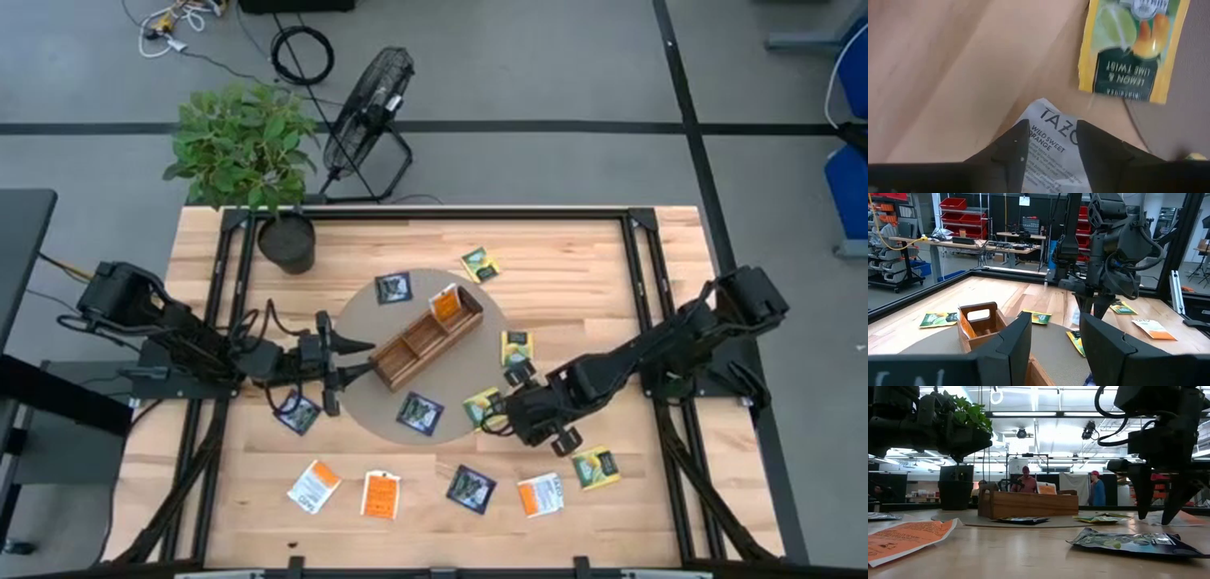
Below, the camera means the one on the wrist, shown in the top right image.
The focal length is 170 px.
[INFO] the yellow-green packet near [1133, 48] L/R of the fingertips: right
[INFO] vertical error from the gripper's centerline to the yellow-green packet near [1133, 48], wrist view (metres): up by 0.05
